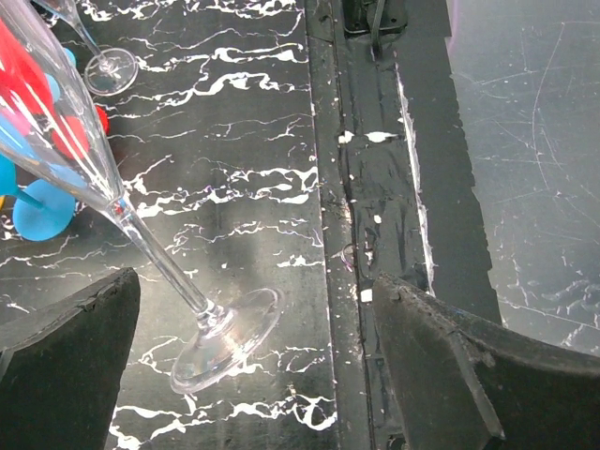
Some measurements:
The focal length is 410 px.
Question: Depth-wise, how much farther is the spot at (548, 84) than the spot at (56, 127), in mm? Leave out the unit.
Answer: 281

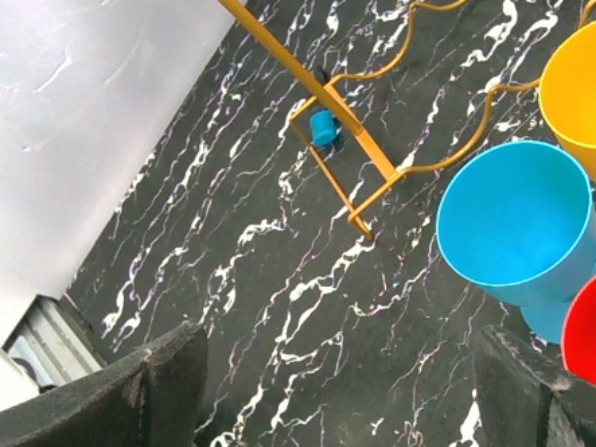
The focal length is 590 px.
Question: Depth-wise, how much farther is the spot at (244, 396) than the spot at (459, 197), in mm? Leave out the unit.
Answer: 239

